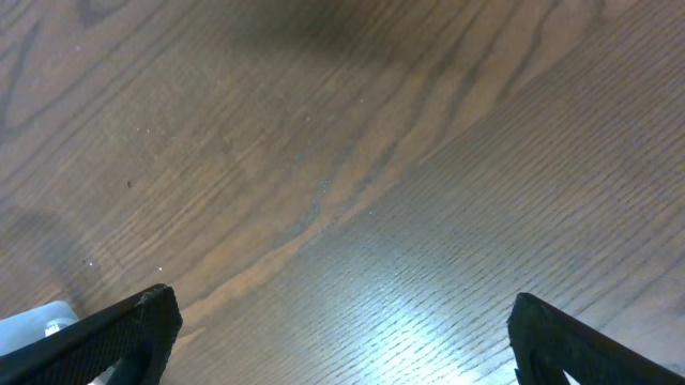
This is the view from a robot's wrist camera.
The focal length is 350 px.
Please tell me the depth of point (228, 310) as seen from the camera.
11.0 inches

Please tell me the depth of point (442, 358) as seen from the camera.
9.9 inches

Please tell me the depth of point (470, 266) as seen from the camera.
9.5 inches

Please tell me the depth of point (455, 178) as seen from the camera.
9.4 inches

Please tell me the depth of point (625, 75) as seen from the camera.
8.4 inches

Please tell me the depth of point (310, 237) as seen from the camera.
10.3 inches

